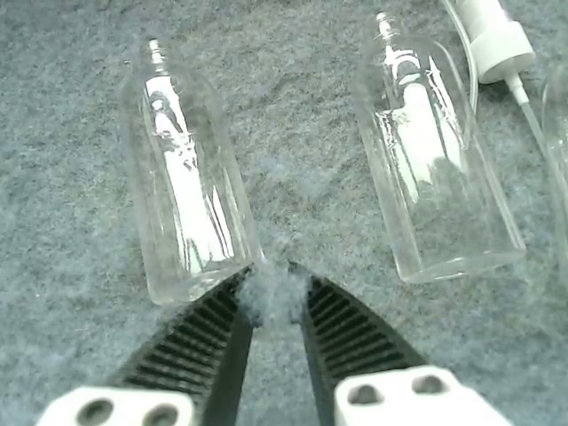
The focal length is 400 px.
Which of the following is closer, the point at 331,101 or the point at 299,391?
the point at 299,391

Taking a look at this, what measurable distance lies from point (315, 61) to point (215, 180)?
3.52 inches

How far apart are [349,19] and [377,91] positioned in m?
0.05

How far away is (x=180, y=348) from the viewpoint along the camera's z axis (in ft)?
0.30

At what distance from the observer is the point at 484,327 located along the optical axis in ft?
0.49

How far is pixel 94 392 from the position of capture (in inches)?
2.91

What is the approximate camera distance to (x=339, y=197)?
0.17 metres

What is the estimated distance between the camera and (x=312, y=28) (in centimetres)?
20.7

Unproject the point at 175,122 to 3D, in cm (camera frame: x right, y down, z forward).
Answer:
(-4.2, -3.5, 15.6)

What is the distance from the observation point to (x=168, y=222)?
0.467ft

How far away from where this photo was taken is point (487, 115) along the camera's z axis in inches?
7.11

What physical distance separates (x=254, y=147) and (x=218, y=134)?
19mm

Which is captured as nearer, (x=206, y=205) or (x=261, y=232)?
(x=206, y=205)

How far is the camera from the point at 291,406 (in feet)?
0.48

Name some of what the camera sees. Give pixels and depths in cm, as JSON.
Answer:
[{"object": "uncapped bottle", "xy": [182, 177], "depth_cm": 14.8}]

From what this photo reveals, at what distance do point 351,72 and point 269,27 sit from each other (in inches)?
2.00

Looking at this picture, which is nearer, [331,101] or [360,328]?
[360,328]

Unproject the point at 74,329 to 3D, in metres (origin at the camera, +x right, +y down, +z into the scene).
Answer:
(-0.085, 0.047, 0.164)
